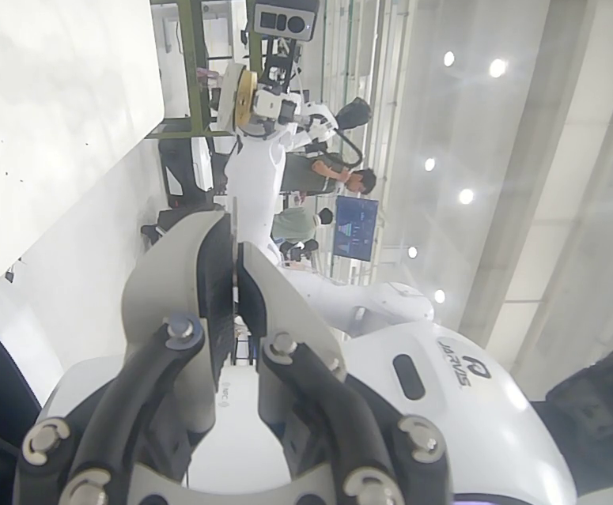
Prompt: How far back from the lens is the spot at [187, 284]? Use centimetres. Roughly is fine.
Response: 10 centimetres

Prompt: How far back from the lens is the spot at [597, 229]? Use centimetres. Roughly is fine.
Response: 416 centimetres

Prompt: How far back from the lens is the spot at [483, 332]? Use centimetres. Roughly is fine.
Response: 528 centimetres

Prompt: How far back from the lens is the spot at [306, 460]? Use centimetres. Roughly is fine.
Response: 8 centimetres

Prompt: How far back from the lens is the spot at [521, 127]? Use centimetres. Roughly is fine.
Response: 452 centimetres

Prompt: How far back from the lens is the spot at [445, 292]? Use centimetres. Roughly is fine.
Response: 588 centimetres

